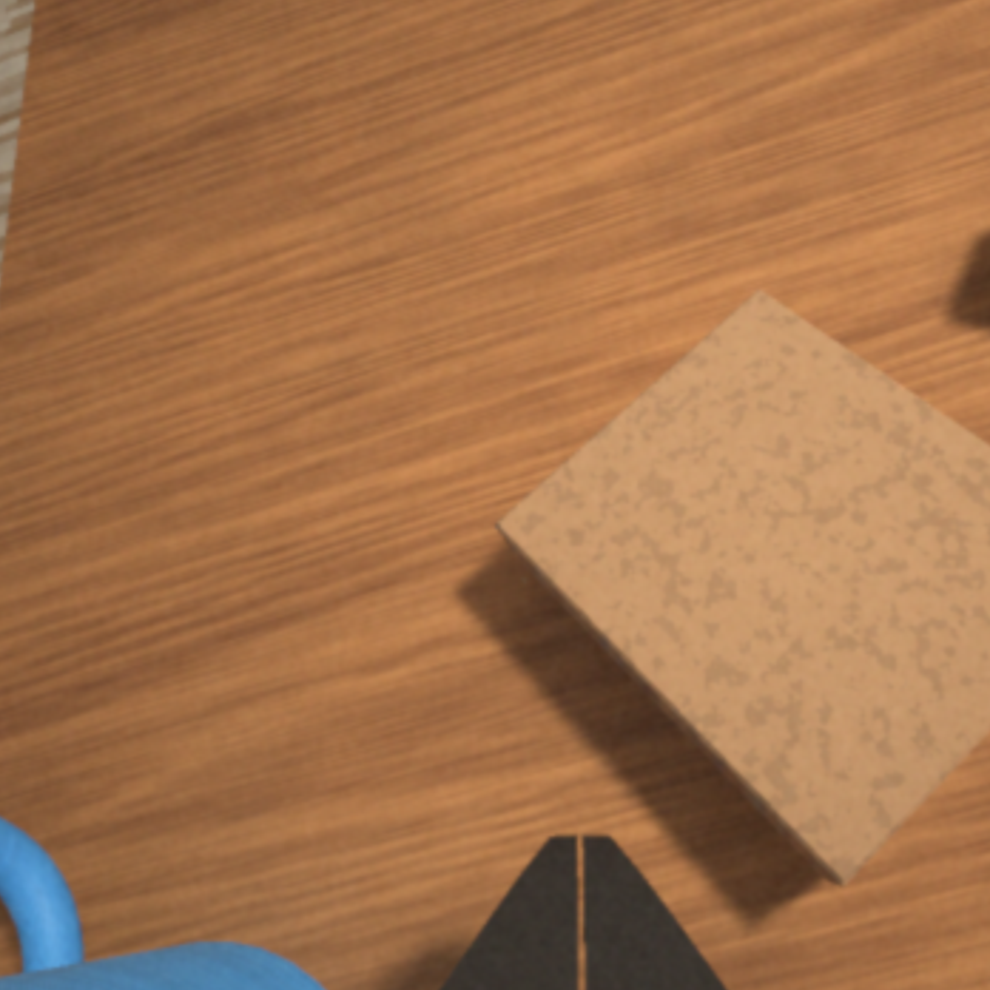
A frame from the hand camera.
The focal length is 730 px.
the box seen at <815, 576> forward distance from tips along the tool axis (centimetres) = 4.0
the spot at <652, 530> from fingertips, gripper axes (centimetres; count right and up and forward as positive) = (1.6, 4.0, 5.2)
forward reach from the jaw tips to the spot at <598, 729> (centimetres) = 5.7
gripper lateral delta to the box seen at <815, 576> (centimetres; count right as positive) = 4.7
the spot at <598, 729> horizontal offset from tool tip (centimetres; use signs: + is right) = 0.5
